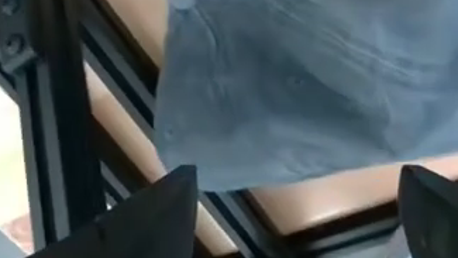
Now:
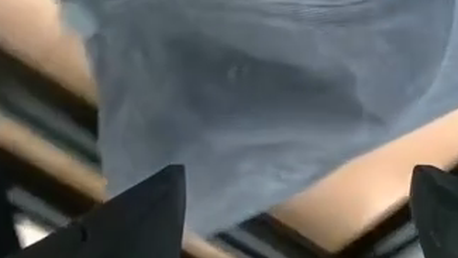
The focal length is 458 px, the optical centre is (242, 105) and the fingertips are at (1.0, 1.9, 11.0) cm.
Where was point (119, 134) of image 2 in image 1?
[183, 99]
